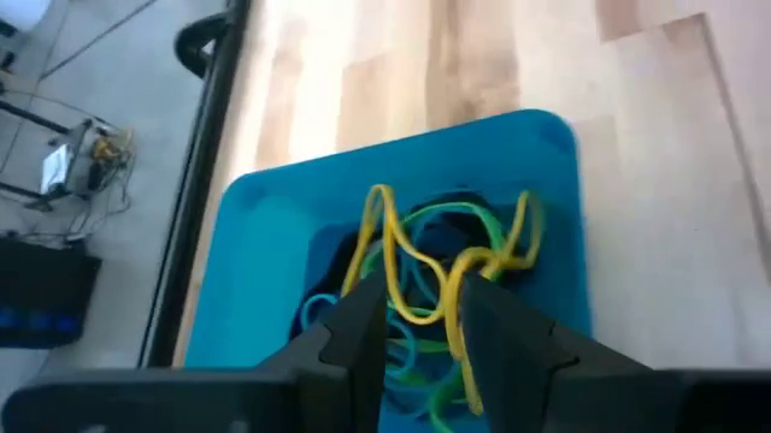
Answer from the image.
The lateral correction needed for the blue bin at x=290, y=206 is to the left.
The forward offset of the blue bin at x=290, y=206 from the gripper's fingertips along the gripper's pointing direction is 0.129 m.
